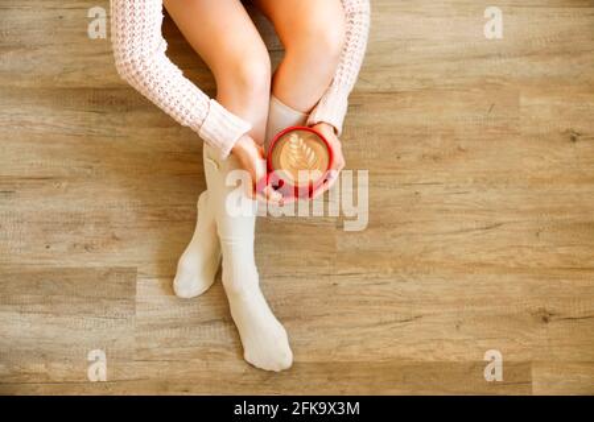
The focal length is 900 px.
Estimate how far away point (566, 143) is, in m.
1.739
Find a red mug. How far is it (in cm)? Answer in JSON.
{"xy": [298, 162], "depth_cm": 144.7}
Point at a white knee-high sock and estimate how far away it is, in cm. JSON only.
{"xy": [244, 272], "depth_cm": 162.1}
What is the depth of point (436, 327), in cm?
167.3
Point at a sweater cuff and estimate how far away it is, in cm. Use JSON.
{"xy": [222, 128], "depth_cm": 147.5}
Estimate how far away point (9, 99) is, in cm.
173.1
